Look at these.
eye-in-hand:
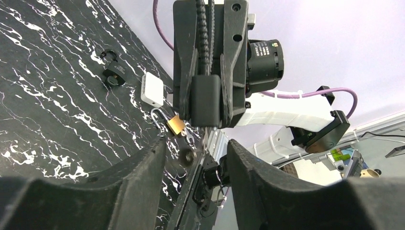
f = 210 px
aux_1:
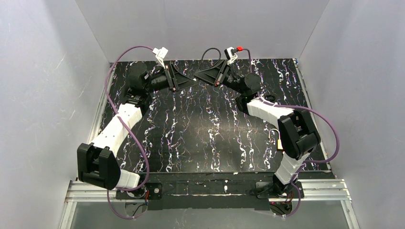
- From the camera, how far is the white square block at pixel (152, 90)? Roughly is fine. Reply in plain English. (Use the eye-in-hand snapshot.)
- About 640 mm from the camera.
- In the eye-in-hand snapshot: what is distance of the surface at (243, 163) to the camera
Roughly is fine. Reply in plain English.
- Looks like 95 mm.
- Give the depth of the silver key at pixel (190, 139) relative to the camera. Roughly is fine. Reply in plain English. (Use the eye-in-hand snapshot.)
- It's 722 mm away.
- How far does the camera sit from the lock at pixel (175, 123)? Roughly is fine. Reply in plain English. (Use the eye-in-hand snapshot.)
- Approximately 667 mm.
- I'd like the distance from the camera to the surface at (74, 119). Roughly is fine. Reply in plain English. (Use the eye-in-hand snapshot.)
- Roughly 431 mm from the viewpoint.
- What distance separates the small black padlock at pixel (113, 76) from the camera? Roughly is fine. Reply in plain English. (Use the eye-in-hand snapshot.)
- Estimated at 542 mm.
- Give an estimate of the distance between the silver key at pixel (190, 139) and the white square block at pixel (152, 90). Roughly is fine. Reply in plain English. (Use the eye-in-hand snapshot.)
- About 214 mm.
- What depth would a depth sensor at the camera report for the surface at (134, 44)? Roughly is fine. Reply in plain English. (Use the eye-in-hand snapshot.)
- About 703 mm.
